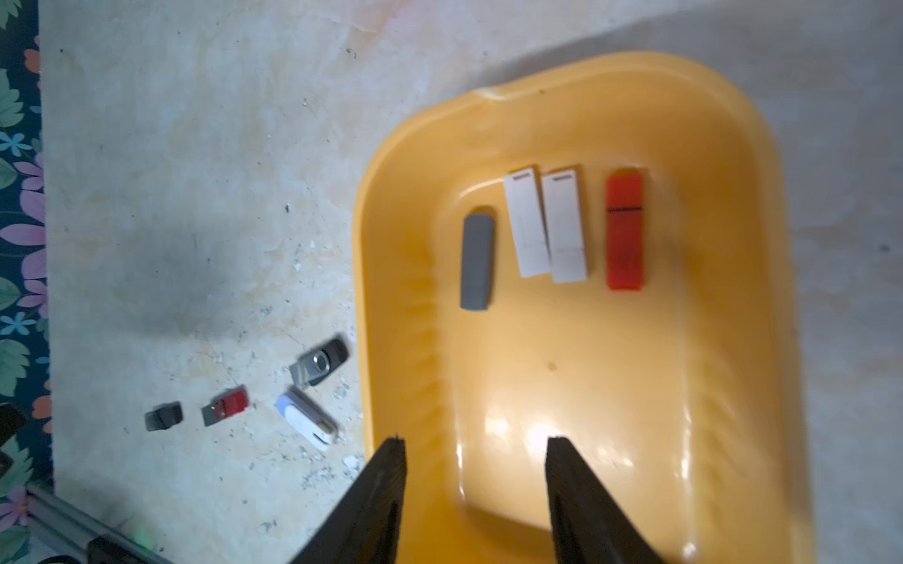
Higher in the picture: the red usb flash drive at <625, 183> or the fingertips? The red usb flash drive at <625, 183>.
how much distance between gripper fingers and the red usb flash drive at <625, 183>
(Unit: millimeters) 140 millimeters.
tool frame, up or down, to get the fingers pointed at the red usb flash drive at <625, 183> Up.
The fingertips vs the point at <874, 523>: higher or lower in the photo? Higher.
